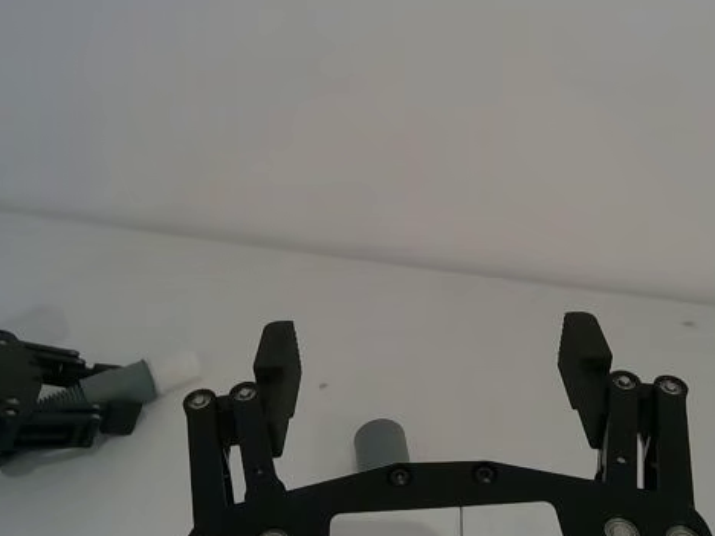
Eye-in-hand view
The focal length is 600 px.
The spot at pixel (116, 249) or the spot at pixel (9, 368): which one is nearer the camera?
the spot at pixel (9, 368)
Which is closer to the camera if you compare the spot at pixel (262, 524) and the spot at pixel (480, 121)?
the spot at pixel (262, 524)
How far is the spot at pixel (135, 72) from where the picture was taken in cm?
46.9 centimetres
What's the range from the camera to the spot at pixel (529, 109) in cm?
40.5 centimetres
